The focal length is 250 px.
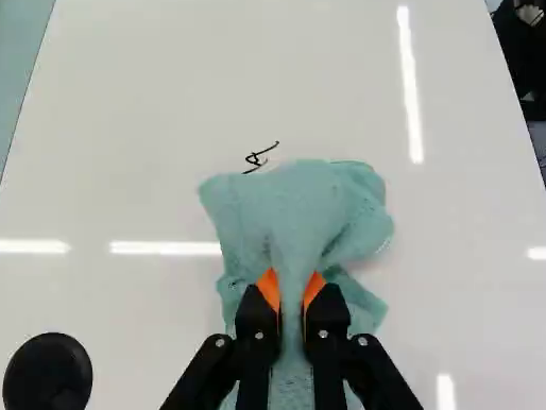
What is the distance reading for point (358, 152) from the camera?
0.937 feet

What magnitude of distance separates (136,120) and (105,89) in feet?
0.213

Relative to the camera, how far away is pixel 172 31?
0.366 meters

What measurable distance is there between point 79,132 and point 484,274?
1.542 feet

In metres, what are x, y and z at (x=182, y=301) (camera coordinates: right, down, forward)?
(-0.088, 0.094, 0.243)

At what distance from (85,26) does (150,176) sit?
26.0 centimetres

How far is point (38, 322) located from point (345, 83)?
0.417 meters

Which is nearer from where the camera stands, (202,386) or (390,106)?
(202,386)

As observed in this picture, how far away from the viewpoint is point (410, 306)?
8.83 inches

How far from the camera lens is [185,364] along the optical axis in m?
0.222

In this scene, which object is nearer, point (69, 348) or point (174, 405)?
point (174, 405)

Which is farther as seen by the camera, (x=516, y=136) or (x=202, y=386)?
(x=516, y=136)

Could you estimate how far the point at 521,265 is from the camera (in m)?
0.229

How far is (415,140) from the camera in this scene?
0.285 metres

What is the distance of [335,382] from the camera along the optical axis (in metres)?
0.094

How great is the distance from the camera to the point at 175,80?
13.28 inches

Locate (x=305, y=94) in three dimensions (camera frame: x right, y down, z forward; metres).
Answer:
(0.040, -0.131, 0.317)

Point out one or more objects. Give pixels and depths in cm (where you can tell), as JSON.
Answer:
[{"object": "green towel", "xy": [306, 203]}, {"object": "white table", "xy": [152, 127], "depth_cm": 31.5}]
